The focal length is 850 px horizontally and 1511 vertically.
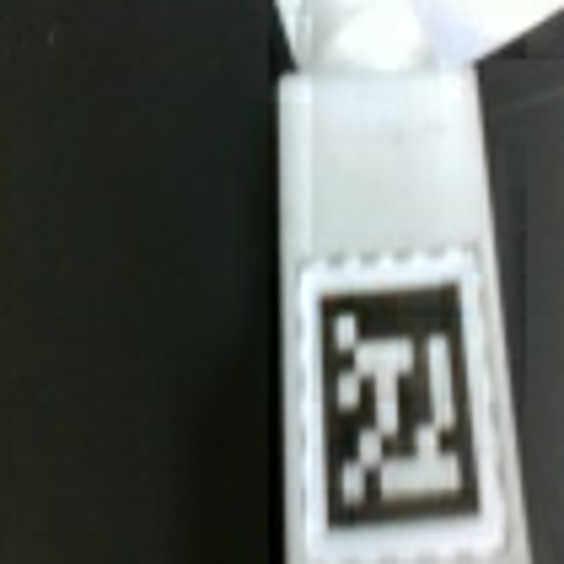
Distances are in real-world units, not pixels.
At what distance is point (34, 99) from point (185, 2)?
32 mm

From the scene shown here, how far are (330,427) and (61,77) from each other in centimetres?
8.6

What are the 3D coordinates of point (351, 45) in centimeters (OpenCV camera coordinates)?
(1.1, -2.1, 13.5)

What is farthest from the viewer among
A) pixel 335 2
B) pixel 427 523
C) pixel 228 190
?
pixel 228 190

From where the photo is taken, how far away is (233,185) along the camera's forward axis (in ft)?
0.53

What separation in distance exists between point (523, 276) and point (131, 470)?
7.2 centimetres

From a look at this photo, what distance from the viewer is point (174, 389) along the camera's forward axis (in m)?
0.15

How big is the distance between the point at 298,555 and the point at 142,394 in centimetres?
5.1

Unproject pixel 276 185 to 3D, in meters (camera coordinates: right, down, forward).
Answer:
(-0.001, -0.010, 0.161)

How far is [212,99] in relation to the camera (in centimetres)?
16.8

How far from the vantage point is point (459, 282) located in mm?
116

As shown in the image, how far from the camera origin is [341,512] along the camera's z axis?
10.7cm

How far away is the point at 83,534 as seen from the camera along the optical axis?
0.14 meters

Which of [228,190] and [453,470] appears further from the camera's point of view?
[228,190]

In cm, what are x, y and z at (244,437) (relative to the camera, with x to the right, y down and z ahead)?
(-0.6, 1.5, 14.4)

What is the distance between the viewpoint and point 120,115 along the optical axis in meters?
0.17

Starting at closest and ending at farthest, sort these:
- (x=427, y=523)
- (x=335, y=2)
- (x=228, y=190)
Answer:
(x=427, y=523) < (x=335, y=2) < (x=228, y=190)

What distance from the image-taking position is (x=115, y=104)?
0.552 feet

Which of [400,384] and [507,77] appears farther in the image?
[507,77]

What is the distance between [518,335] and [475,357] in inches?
1.55

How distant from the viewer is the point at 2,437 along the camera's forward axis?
0.15m

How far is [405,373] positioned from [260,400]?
0.132 ft

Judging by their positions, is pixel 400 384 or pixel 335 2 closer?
pixel 400 384
